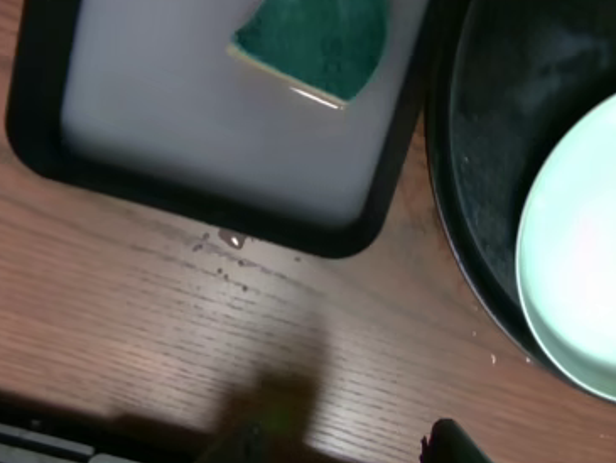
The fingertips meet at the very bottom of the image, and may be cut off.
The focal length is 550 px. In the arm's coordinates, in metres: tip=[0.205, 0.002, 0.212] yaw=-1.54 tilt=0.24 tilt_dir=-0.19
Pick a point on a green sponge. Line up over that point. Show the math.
Green sponge: pixel (314, 32)
Going straight down, the gripper lands at: (325, 225)
Error right in the picture ≈ -0.006 m
Error up in the picture ≈ 0.097 m
Picture right, in the arm's axes = (cos(yaw), sin(yaw)) = (cos(-1.54), sin(-1.54)) = (0.031, -1.000)
Picture up, in the arm's axes = (-sin(yaw), cos(yaw)) = (1.000, 0.031)
Move = error right * picture right + error up * picture up = -0.006 * (0.031, -1.000) + 0.097 * (1.000, 0.031) = (0.097, 0.009) m
Target = tip + move = (0.205, 0.002) + (0.097, 0.009) = (0.302, 0.011) m
Length of the move = sqrt(0.097^2 + 0.009^2) = 0.097 m
Lined up before moving (within 0.02 m)? 0.097 >= 0.02, so no
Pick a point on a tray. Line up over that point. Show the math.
Tray: pixel (576, 26)
Going straight down, the gripper lands at: (325, 225)
Error right in the picture ≈ 0.131 m
Error up in the picture ≈ 0.107 m
Picture right, in the arm's axes = (cos(yaw), sin(yaw)) = (cos(-1.54), sin(-1.54)) = (0.031, -1.000)
Picture up, in the arm's axes = (-sin(yaw), cos(yaw)) = (1.000, 0.031)
Move = error right * picture right + error up * picture up = 0.131 * (0.031, -1.000) + 0.107 * (1.000, 0.031) = (0.111, -0.128) m
Target = tip + move = (0.205, 0.002) + (0.111, -0.128) = (0.316, -0.126) m
Length of the move = sqrt(0.111^2 + (-0.128)^2) = 0.169 m
Lined up before moving (within 0.02 m)? 0.169 >= 0.02, so no
